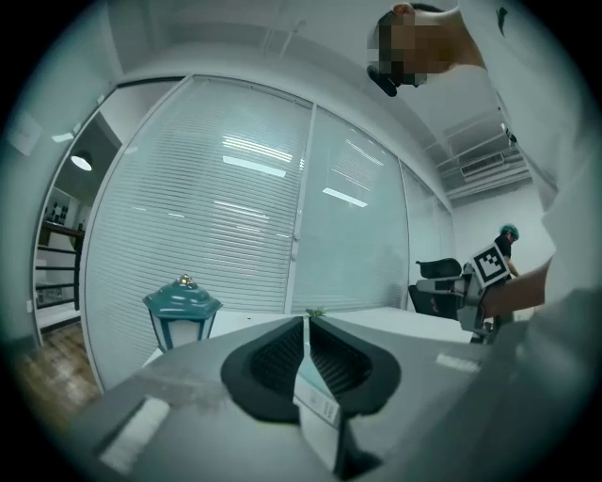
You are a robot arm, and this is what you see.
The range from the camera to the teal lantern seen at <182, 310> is 10 cm.
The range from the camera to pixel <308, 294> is 70 cm.
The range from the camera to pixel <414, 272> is 109 cm.
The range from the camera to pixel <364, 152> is 103 cm.
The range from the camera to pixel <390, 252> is 98 cm.
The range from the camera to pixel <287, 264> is 67 cm.
